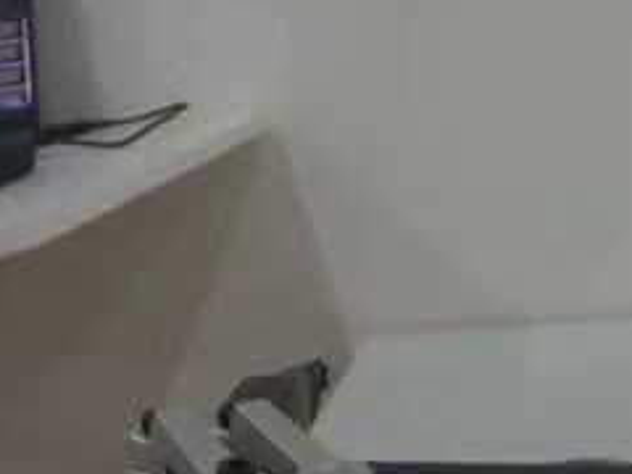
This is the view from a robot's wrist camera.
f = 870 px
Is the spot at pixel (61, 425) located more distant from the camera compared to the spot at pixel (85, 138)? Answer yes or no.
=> yes
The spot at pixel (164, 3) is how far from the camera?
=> around 77.5 cm
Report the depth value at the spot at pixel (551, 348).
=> around 67.8 cm
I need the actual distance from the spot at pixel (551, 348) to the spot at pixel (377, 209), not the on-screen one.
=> around 19.1 cm
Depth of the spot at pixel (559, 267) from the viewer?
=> around 71.9 cm
